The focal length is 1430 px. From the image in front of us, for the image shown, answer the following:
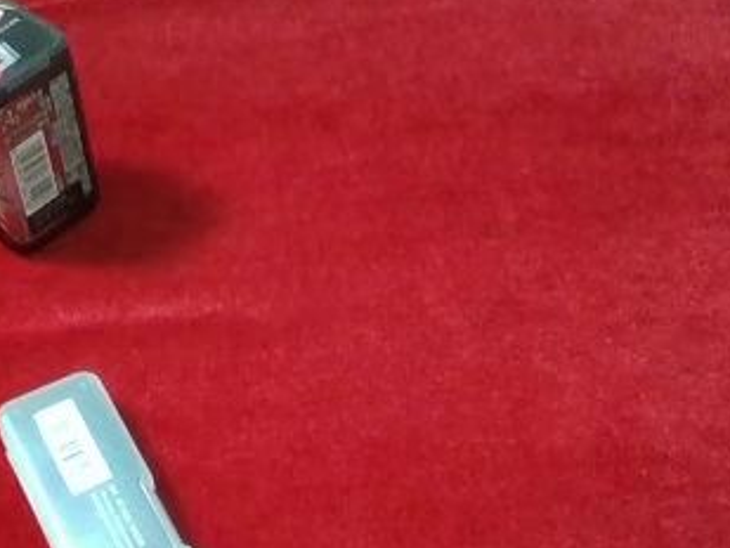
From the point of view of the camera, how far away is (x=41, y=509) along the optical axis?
1.391 ft

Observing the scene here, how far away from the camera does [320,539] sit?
43.4 centimetres

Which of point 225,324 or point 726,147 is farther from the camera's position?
point 726,147

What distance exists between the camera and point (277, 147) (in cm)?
54.5

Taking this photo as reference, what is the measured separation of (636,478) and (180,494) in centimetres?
14.0

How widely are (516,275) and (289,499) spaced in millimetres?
119

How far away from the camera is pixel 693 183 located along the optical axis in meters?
0.535

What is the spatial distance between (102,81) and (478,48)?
151 millimetres

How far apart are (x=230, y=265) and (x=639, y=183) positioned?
0.151 m

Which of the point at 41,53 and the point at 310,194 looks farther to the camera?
the point at 310,194

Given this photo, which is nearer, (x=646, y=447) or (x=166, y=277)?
(x=646, y=447)

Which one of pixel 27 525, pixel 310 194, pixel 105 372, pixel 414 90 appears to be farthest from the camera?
pixel 414 90

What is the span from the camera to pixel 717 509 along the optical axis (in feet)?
1.458

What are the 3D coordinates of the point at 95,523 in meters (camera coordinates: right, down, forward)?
(-0.079, 0.074, 0.420)

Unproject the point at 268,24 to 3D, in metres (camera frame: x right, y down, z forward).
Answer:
(-0.040, -0.103, 0.593)

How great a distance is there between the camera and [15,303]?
0.492 m

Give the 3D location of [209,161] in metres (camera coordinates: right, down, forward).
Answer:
(-0.059, -0.042, 0.540)

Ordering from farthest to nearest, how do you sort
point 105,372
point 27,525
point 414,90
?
1. point 414,90
2. point 105,372
3. point 27,525

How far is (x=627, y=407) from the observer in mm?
468

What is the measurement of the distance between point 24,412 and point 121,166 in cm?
12.7

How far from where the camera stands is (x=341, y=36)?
587 mm

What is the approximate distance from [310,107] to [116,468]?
7.33 inches

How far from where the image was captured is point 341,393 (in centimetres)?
46.9
